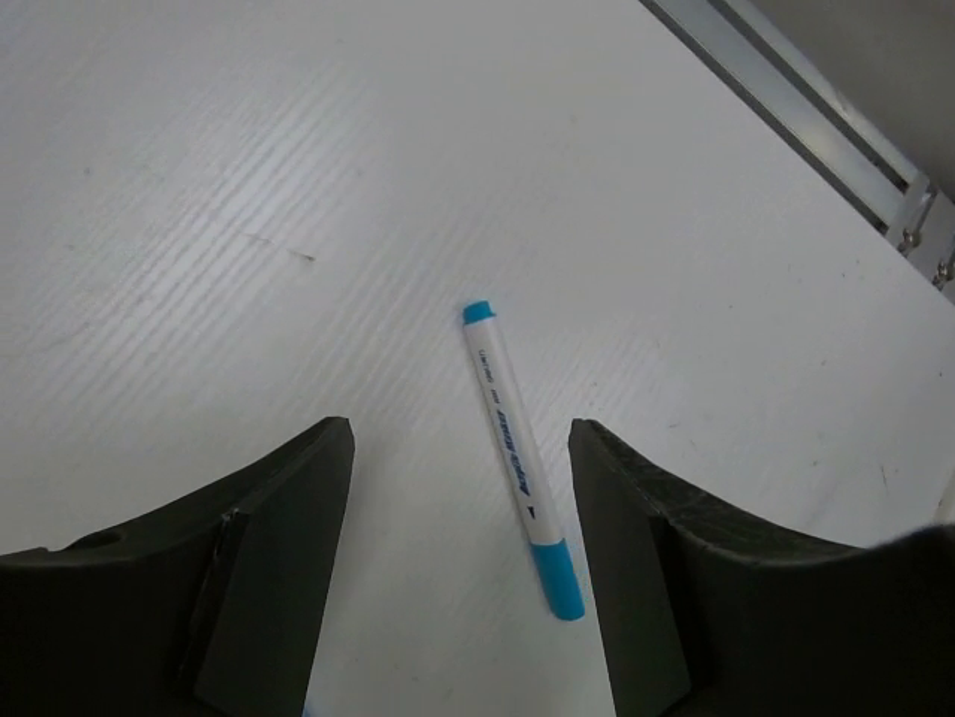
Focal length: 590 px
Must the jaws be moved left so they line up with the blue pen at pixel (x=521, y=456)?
nope
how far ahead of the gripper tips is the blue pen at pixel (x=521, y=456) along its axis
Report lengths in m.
0.028 m
